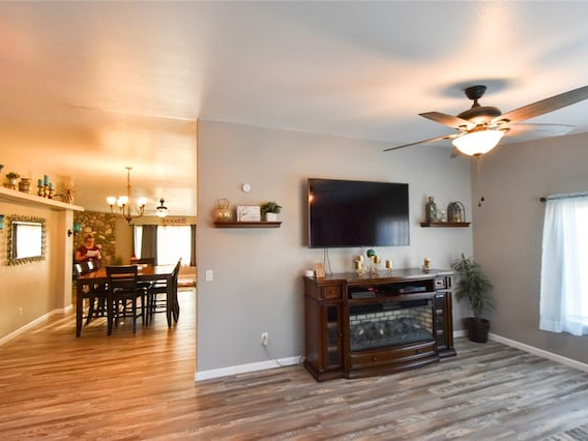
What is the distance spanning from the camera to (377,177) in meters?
3.97

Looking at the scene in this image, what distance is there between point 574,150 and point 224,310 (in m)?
4.29

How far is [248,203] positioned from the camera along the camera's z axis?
3389 mm

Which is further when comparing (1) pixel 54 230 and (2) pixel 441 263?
(1) pixel 54 230

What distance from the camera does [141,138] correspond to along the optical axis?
3.70 metres

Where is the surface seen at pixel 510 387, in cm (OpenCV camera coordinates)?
(208, 160, 294)

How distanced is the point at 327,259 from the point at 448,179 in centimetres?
221

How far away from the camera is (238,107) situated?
2909 mm

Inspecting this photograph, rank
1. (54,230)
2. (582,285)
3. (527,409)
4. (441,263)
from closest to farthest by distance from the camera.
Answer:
(527,409), (582,285), (441,263), (54,230)

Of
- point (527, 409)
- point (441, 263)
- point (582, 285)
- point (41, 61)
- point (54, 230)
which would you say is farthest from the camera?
point (54, 230)

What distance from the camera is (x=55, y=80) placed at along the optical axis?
7.67 ft

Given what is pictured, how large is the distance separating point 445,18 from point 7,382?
4.90 meters

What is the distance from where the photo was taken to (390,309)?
339cm

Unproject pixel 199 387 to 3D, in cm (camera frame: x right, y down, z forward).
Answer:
(-93, 164, 300)

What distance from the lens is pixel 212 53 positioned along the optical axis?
201cm

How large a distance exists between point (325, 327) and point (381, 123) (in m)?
2.27

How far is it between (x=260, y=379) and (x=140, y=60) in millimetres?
3003

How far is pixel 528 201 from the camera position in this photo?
386 cm

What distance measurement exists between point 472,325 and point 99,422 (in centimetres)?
434

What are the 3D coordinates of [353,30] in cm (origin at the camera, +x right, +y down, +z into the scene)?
(35, -111, 179)

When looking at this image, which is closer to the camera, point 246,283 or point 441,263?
point 246,283

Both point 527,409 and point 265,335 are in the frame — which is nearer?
point 527,409

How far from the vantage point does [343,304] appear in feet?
10.5
